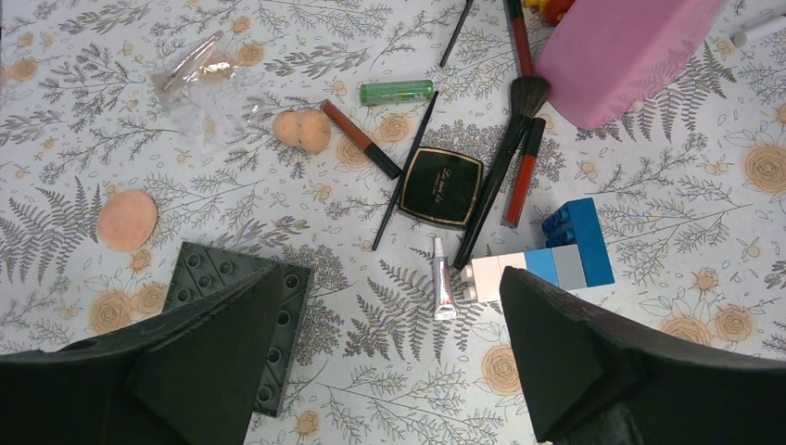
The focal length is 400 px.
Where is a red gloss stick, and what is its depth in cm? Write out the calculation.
Pixel: (538, 124)
Endpoints: (510, 227), (539, 117)
Size in the image = sqrt((539 - 510)**2 + (227 - 117)**2) = 114 px
Physical size ~ 10.4 cm
Depth = focal length * physical size / size in the image = 400 * 10.4 / 114 = 36.5 cm
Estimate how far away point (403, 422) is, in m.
0.330
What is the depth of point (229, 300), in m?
0.105
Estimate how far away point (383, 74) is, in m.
0.397
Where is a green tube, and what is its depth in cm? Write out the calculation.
Pixel: (394, 92)
Endpoints: (360, 95), (433, 90)
Size in the image = sqrt((433 - 360)**2 + (95 - 90)**2) = 73 px
Physical size ~ 6.9 cm
Depth = focal length * physical size / size in the image = 400 * 6.9 / 73 = 37.8 cm
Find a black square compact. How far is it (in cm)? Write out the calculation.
Pixel: (443, 175)
Endpoints: (405, 176), (476, 197)
Size in the image = sqrt((476 - 405)**2 + (197 - 176)**2) = 74 px
Physical size ~ 6.5 cm
Depth = focal length * physical size / size in the image = 400 * 6.5 / 74 = 35.1 cm
